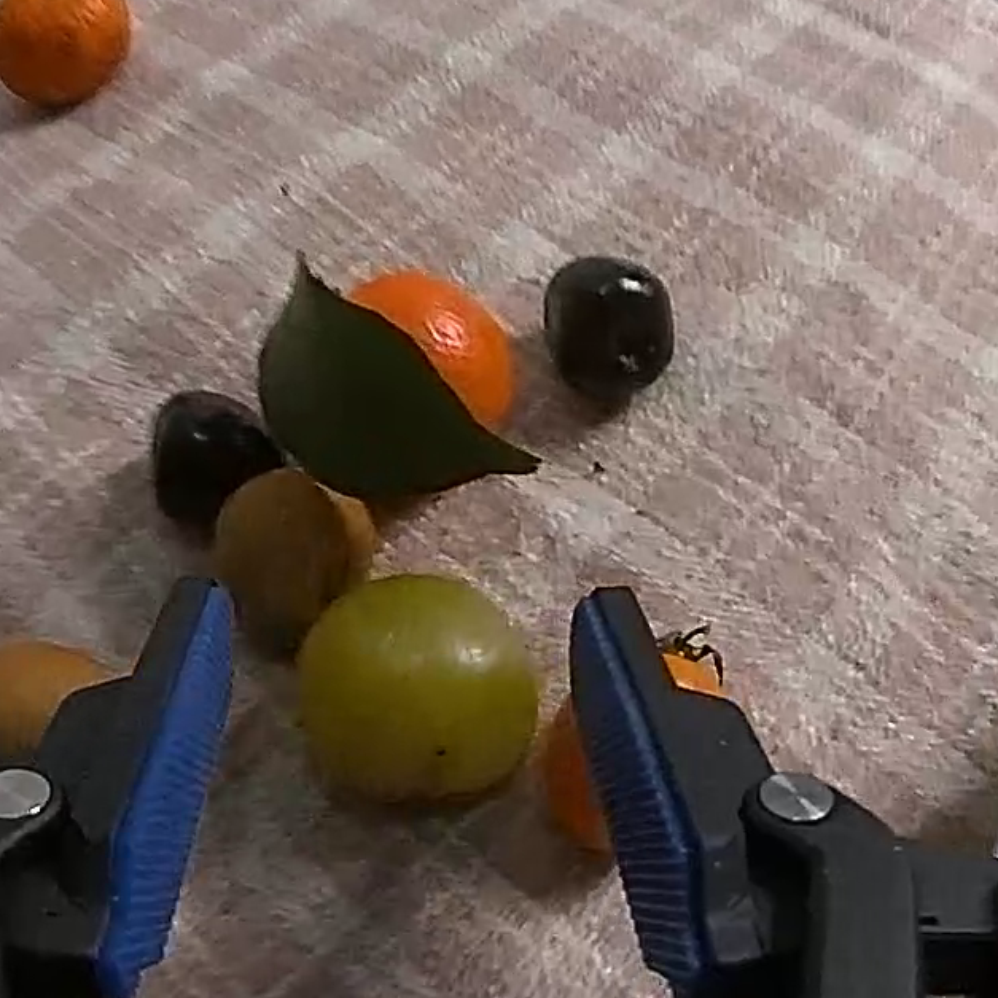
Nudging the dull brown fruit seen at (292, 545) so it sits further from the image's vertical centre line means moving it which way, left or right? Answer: left
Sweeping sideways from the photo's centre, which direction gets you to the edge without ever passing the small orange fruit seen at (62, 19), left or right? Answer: right
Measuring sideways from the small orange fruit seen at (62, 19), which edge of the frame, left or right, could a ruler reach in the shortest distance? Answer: left
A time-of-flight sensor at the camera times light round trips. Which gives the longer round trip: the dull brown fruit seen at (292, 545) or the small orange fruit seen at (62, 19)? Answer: the small orange fruit
